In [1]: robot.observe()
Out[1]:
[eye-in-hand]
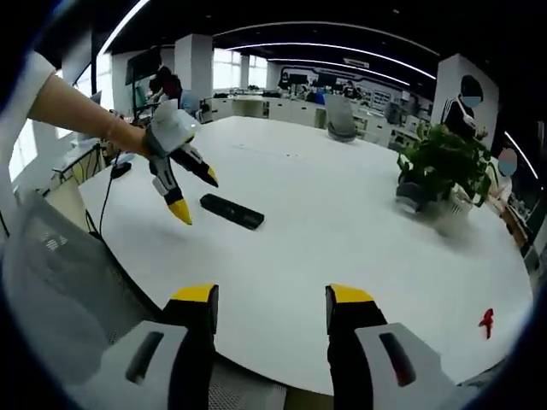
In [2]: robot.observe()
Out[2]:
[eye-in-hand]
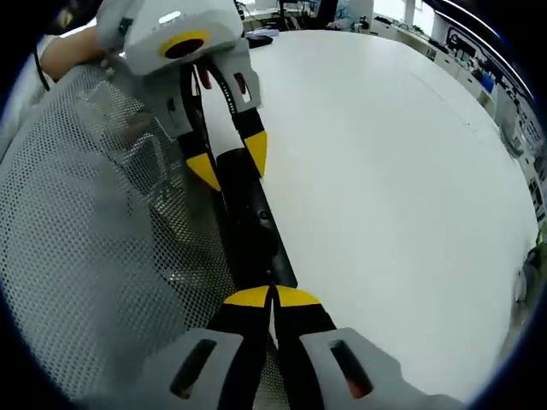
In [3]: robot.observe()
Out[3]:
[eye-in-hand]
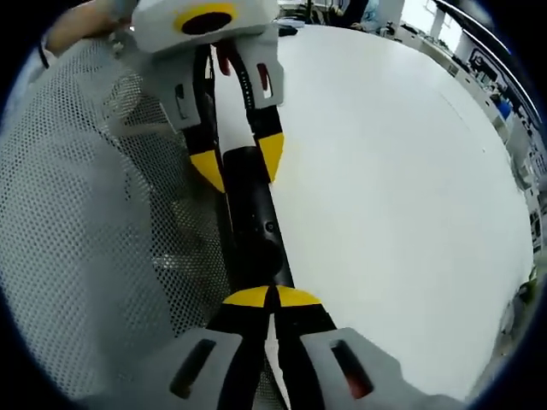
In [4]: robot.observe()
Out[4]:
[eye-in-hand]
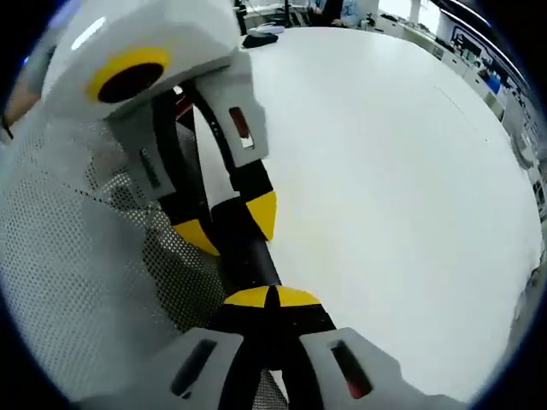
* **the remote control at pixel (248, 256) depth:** 13.4cm
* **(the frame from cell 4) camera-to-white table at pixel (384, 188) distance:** 15.9cm
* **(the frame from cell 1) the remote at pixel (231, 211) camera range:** 36.2cm
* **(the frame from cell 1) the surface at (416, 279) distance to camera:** 24.0cm
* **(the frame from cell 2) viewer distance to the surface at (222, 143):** 21.6cm
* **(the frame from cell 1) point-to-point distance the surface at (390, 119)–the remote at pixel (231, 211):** 322.2cm
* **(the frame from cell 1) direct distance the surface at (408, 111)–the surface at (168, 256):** 542.8cm
